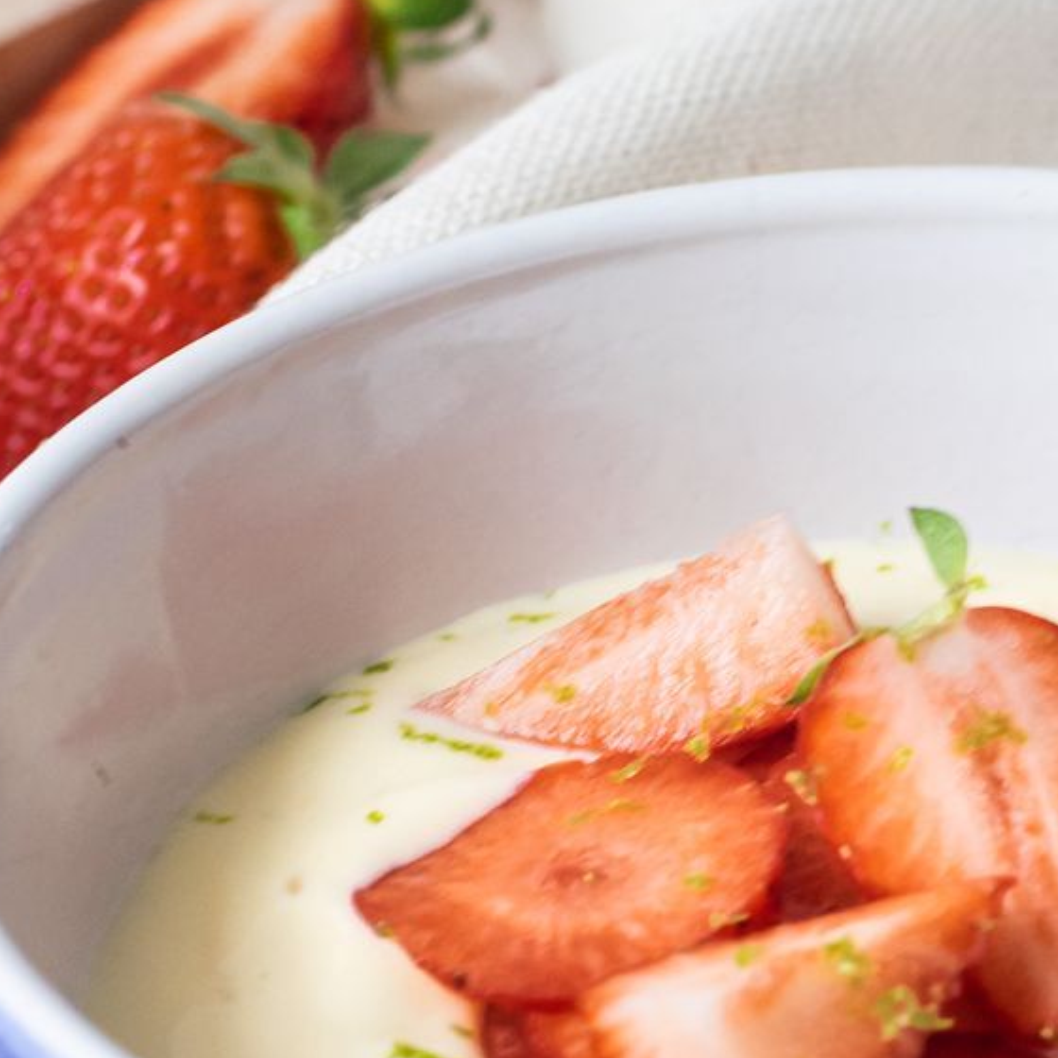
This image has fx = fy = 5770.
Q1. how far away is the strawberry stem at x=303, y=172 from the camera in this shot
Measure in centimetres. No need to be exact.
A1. Looks like 53 centimetres.

